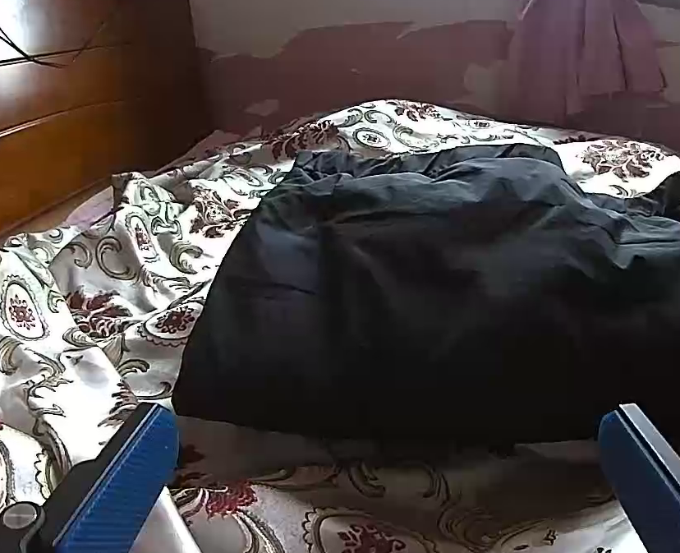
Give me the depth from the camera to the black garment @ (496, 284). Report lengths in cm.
31.5 centimeters.

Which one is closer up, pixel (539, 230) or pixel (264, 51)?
Pixel (539, 230).

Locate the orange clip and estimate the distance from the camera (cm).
No orange clip in this image.

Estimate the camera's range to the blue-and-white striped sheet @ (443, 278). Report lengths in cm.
Can't see any blue-and-white striped sheet.

